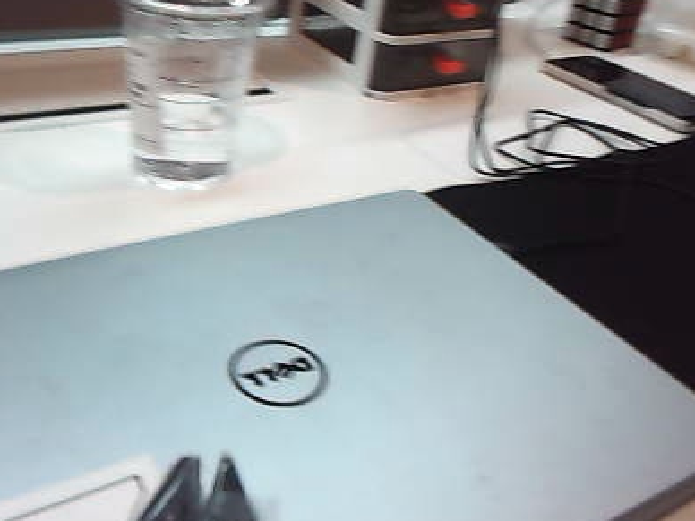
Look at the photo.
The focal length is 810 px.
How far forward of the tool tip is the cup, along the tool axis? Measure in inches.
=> Approx. 14.1 in.
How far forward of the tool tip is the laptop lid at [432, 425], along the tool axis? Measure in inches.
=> Approx. 6.4 in.
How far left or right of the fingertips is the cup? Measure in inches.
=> Just about 1.8 in to the left.
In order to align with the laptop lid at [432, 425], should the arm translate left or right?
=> right
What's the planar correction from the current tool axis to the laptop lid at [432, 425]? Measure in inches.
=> You'd move 2.5 in to the right and 6.4 in down.
